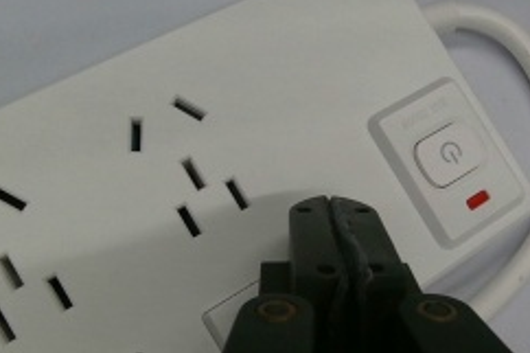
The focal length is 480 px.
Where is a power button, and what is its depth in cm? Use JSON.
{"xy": [447, 152], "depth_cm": 12.0}
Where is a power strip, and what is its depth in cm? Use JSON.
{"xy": [55, 240], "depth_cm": 10.3}
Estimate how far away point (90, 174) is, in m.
0.106
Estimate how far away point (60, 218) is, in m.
0.104
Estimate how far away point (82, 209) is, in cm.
10.5
